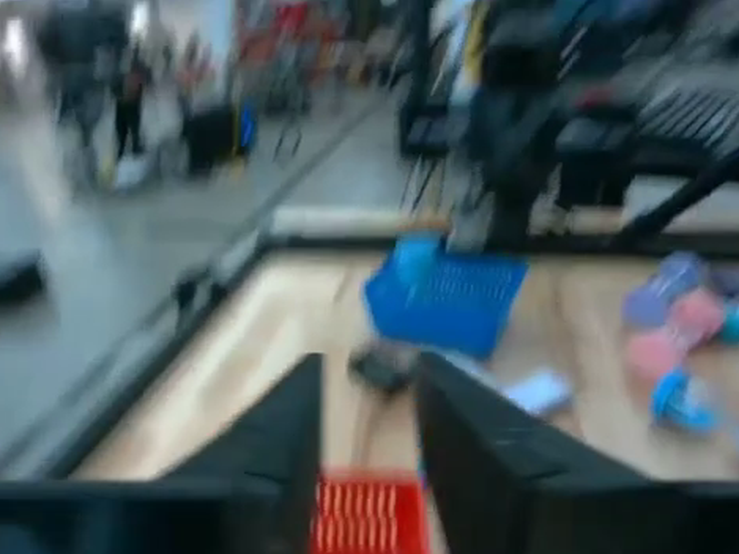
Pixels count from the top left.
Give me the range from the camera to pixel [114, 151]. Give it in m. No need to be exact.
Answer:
4.25 m, roughly.
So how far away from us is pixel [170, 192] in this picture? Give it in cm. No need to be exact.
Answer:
It's roughly 411 cm from the lens.
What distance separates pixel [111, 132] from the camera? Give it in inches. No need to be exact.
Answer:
Looks like 166 in.
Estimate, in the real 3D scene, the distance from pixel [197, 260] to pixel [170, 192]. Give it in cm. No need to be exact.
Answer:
Estimated: 151 cm.
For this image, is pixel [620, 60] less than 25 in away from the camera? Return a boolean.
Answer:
False
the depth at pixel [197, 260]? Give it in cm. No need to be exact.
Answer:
Roughly 288 cm from the viewpoint.
